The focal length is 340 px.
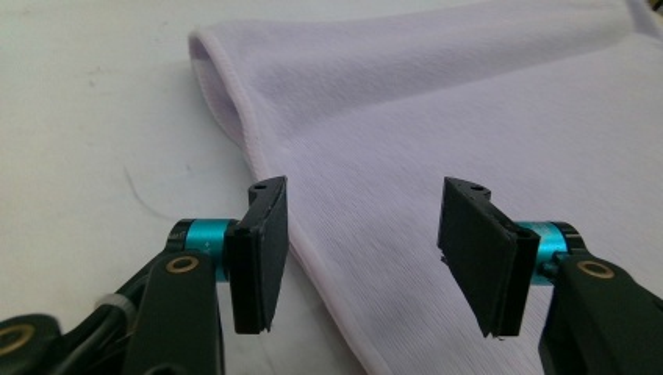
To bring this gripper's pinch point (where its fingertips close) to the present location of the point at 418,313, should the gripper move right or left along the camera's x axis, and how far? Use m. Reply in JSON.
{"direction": "right", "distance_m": 0.022}

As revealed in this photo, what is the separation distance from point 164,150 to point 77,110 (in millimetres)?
47

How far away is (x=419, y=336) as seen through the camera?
0.120 m

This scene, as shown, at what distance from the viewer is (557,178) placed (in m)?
0.180

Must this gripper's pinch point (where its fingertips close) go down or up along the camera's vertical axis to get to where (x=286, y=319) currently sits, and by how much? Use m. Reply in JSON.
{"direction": "down", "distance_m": 0.038}

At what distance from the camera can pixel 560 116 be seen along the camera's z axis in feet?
0.704

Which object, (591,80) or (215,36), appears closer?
(215,36)

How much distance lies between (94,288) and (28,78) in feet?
0.385

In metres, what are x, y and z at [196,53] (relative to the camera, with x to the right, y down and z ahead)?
(-0.066, -0.065, 0.164)

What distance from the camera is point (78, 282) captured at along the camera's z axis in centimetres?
11.1

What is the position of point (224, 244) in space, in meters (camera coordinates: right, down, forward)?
(-0.024, 0.013, 0.075)

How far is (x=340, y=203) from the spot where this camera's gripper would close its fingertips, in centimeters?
3.4

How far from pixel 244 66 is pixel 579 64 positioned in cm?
25.6

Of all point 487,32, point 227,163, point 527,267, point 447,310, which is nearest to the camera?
point 527,267

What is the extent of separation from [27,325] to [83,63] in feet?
0.538

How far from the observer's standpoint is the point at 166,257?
0.071m

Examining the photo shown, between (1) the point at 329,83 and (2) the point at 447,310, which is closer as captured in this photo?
(2) the point at 447,310

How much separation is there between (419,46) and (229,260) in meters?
0.184

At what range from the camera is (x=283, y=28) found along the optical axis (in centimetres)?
17.7

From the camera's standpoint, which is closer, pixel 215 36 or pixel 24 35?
pixel 215 36

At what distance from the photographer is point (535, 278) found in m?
0.076

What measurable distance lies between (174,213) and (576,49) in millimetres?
313

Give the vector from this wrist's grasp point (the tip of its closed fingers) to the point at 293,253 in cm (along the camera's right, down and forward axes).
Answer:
(-2.4, 1.8, 1.6)

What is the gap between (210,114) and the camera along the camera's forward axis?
165 millimetres

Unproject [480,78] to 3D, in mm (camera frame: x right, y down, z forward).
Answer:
(97, -71, 220)

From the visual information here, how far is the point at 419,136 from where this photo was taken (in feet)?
0.586

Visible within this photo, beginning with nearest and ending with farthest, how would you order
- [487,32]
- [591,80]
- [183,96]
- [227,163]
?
1. [227,163]
2. [183,96]
3. [487,32]
4. [591,80]
